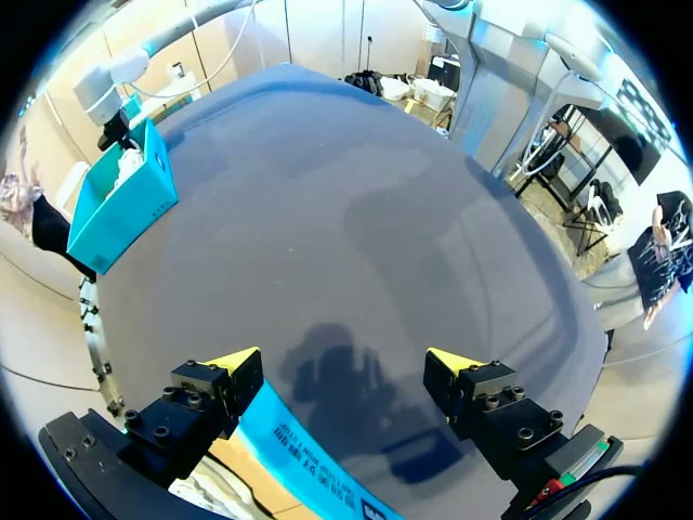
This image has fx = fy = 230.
What's the depth to point (258, 423)? Tell me briefly.
Depth: 174 mm.
Estimate the true distance between point (208, 346) and point (172, 205). Tell me briefly.
~334 mm
Which is further off, point (187, 295) or point (172, 205)? Tell me briefly.
Point (172, 205) is farther.
What's the range from the camera to point (293, 118)? Tell me briefly.
The depth is 520 mm.
Is it more than 450 mm from the camera to point (492, 298)?
No.
For the log: distance between point (278, 402) and point (187, 295)? Tell me briefly.
Somewhere around 235 mm.
